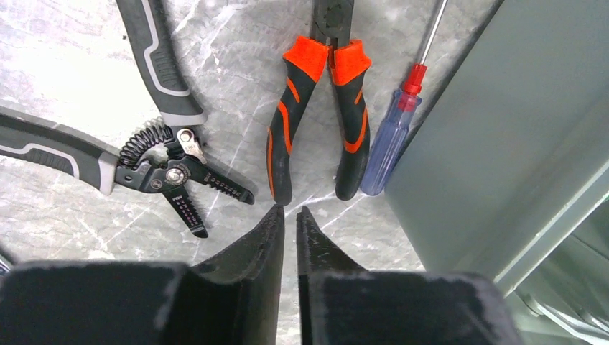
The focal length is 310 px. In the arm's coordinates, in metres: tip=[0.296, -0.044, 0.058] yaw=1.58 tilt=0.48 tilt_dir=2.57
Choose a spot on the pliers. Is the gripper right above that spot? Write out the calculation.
Pliers: pixel (305, 57)
Where the gripper would land: (276, 177)
Error right in the picture ~ 0.015 m
Error up in the picture ~ 0.065 m
Picture right, in the arm's axes = (cos(yaw), sin(yaw)) = (cos(1.58), sin(1.58)) = (-0.009, 1.000)
Picture up, in the arm's axes = (-sin(yaw), cos(yaw)) = (-1.000, -0.009)
Move = error right * picture right + error up * picture up = 0.015 * (-0.009, 1.000) + 0.065 * (-1.000, -0.009) = (-0.065, 0.014) m
New position = tip + move = (0.296, -0.044) + (-0.065, 0.014) = (0.231, -0.030) m
Distance to move = sqrt((-0.065)**2 + 0.014**2) = 0.066 m
Lined up (within 0.02 m)? 0.066 >= 0.02, so no
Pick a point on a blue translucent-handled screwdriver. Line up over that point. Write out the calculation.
Blue translucent-handled screwdriver: pixel (392, 133)
Where the gripper would land: (276, 177)
Error right in the picture ~ 0.072 m
Error up in the picture ~ 0.020 m
Picture right, in the arm's axes = (cos(yaw), sin(yaw)) = (cos(1.58), sin(1.58)) = (-0.009, 1.000)
Picture up, in the arm's axes = (-sin(yaw), cos(yaw)) = (-1.000, -0.009)
Move = error right * picture right + error up * picture up = 0.072 * (-0.009, 1.000) + 0.020 * (-1.000, -0.009) = (-0.021, 0.072) m
New position = tip + move = (0.296, -0.044) + (-0.021, 0.072) = (0.275, 0.028) m
Distance to move = sqrt((-0.021)**2 + 0.072**2) = 0.075 m
Lined up before moving (within 0.02 m)? 0.075 >= 0.02, so no
